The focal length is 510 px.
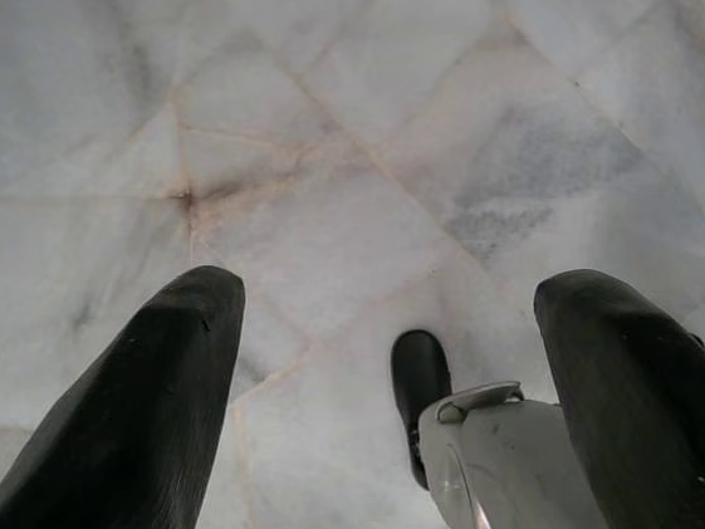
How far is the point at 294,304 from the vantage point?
2.129 feet

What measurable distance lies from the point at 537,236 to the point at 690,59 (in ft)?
0.974

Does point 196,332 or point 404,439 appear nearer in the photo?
point 196,332

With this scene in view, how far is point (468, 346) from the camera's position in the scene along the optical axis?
0.628 m

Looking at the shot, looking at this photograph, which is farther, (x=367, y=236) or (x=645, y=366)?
(x=367, y=236)

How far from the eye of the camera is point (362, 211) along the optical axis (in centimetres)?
64.7

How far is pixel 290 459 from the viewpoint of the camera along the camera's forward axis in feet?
2.104

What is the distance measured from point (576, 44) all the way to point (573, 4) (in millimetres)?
53

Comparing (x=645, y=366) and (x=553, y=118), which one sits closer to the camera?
(x=645, y=366)

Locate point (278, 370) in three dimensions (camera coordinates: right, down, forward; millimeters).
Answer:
(-93, 133, 647)

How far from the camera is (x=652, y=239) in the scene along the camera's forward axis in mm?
625

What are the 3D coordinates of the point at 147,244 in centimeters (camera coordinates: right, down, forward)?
(-26.7, -2.6, 66.9)

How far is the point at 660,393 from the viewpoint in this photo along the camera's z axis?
0.205 feet

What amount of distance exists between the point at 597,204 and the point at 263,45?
472 mm

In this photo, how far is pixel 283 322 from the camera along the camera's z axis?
25.56 inches

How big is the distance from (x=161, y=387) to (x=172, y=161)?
662mm

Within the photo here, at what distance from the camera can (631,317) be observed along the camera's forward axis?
7.4 cm

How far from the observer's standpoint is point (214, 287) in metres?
0.085

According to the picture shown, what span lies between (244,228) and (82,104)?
283 mm

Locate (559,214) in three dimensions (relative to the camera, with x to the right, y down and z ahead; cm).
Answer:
(25.8, -6.2, 63.1)

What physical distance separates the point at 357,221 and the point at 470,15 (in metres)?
0.302
